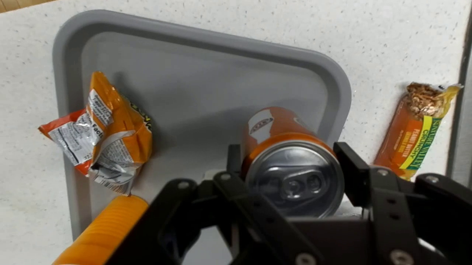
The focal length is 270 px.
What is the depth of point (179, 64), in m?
0.283
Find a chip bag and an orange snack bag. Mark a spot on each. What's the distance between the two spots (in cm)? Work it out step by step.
Chip bag: at (102, 136), depth: about 25.6 cm
Orange snack bag: at (423, 107), depth: about 27.8 cm
Offset across the image: about 32.0 cm
Depth offset = 27.8 - 25.6 = 2.2 cm
Distance = sqrt(offset across the image^2 + depth offset^2) = sqrt(32.0^2 + 2.2^2) = 32.1 cm
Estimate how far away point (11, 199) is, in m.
0.364
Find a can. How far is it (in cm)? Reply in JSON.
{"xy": [290, 168], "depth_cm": 14.6}
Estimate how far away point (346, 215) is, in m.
0.357
